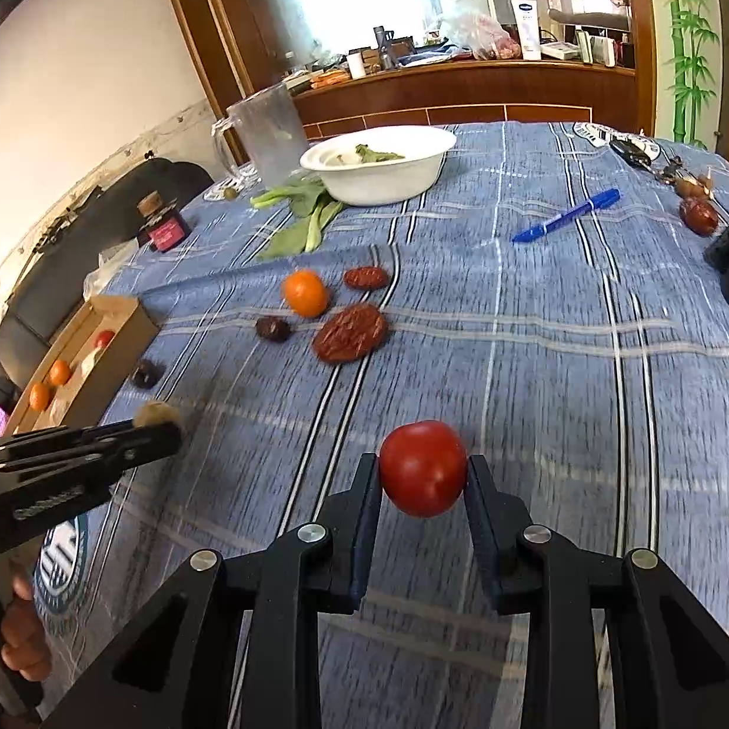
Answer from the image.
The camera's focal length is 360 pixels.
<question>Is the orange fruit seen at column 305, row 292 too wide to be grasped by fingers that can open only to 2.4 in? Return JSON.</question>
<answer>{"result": false}</answer>
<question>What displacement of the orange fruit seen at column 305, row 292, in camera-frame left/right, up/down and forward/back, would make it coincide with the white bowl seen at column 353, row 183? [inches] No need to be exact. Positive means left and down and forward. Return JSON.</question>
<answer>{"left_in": -1, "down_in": -5, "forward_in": 3}</answer>
